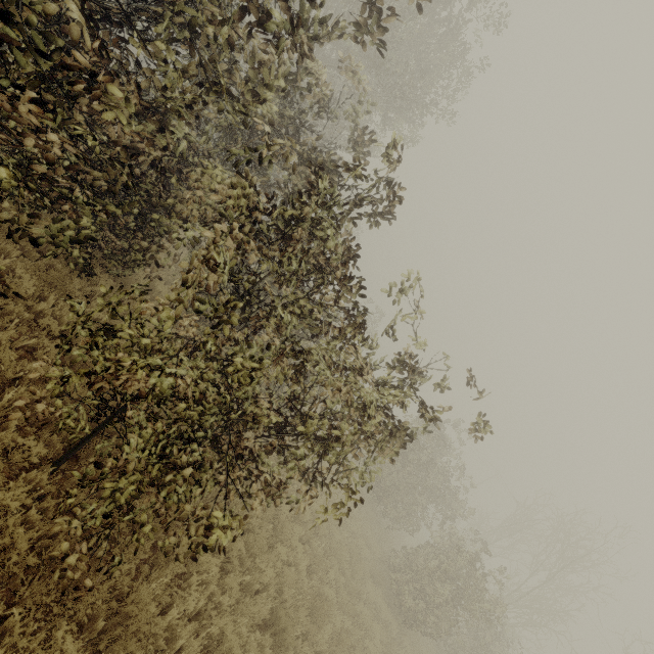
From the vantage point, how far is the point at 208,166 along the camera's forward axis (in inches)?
163

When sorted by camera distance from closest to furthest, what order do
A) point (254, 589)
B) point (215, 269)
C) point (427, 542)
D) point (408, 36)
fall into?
point (215, 269) < point (254, 589) < point (408, 36) < point (427, 542)

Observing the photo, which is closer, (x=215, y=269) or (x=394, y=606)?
(x=215, y=269)

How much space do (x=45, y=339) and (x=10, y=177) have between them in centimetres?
302

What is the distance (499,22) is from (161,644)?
19618 mm

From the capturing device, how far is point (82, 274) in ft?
22.7

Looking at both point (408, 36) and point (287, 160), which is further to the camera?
point (408, 36)

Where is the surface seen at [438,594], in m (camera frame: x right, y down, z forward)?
(4.36, 10.42, 12.75)

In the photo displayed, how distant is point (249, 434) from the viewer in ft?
31.5

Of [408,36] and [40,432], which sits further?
[408,36]

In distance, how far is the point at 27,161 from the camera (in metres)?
4.37

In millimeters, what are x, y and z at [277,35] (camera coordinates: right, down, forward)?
(-496, -2921, 3273)

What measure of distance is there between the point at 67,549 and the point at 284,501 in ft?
25.3

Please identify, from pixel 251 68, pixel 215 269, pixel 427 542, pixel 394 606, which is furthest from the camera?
pixel 427 542

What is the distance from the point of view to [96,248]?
27.3ft

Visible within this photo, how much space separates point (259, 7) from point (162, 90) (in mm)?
1357

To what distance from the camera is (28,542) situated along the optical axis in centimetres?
380

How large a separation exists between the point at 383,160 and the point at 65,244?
4.46m

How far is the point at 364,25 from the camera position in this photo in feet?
13.0

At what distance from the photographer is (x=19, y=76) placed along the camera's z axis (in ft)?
11.4

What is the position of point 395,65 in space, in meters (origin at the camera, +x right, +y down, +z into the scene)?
(3.03, -11.47, 14.37)

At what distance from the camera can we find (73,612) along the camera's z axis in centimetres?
369

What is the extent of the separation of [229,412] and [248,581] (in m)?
4.76
